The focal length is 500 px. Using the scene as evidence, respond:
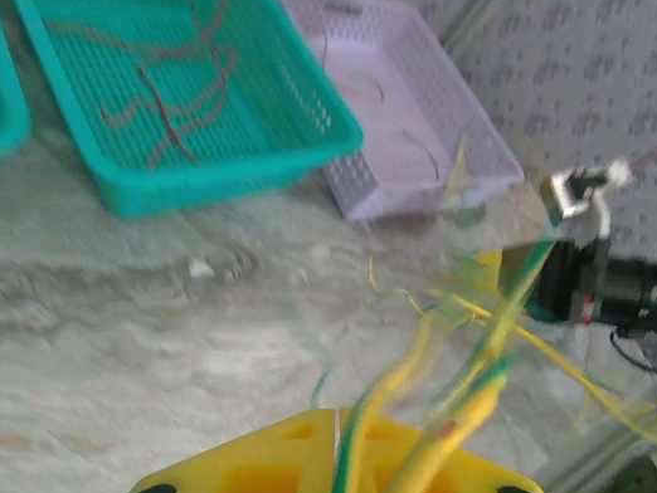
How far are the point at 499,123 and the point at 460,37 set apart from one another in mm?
186

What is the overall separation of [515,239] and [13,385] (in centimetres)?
61.3

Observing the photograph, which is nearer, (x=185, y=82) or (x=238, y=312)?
(x=238, y=312)

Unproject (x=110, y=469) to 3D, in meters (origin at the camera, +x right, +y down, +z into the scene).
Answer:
(-0.150, 0.153, 0.335)

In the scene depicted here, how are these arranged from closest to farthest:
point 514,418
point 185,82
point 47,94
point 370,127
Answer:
point 47,94, point 514,418, point 185,82, point 370,127

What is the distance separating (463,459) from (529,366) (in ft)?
1.85

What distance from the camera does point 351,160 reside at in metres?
0.53

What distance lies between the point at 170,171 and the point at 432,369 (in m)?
0.32

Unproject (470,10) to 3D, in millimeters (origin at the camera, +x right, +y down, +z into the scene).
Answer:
(262, -436, 909)

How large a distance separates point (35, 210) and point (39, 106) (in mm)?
119

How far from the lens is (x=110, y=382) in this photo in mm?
365

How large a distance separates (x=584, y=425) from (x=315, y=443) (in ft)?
1.98

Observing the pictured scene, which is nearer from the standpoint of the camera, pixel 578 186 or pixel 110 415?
pixel 110 415

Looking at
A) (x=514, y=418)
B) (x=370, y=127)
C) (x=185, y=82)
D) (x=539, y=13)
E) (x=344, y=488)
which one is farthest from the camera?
(x=539, y=13)

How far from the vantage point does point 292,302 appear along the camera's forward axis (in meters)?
0.47

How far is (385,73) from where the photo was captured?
767 mm

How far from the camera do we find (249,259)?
479 mm

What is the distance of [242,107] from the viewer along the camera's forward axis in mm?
579

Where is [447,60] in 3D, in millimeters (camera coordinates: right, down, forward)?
(171, -267, 711)

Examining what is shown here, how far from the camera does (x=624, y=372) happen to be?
653 millimetres

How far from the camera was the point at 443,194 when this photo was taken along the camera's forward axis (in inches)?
23.07

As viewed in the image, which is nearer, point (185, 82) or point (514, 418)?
point (514, 418)

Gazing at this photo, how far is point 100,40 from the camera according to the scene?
53.3cm
